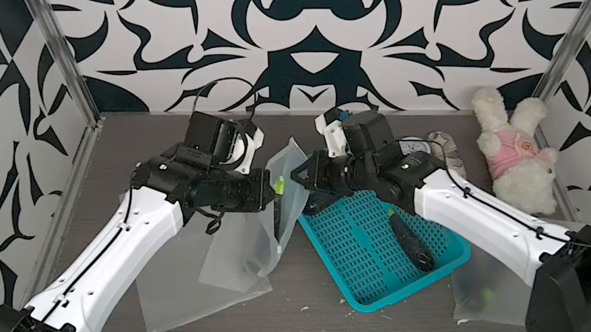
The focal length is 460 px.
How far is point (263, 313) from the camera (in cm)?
89.8
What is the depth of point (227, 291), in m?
0.922
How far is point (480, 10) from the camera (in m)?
1.041
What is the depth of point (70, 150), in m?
1.145
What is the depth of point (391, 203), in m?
0.635
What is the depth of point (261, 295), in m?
0.909
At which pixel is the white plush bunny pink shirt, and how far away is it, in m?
(520, 165), 1.009 m
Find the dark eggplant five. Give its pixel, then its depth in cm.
(419, 252), 93.1 cm
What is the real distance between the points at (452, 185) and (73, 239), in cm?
79.0
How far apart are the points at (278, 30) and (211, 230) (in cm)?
57.7
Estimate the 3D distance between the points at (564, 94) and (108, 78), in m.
1.135
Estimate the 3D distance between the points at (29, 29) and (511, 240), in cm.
100.9
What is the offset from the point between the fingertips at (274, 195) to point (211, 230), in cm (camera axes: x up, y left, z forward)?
-4.2, 8.7, -12.4
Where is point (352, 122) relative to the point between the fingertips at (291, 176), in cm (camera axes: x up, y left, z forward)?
8.3, -8.8, -17.2
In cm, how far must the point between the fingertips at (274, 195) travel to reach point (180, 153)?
22.8
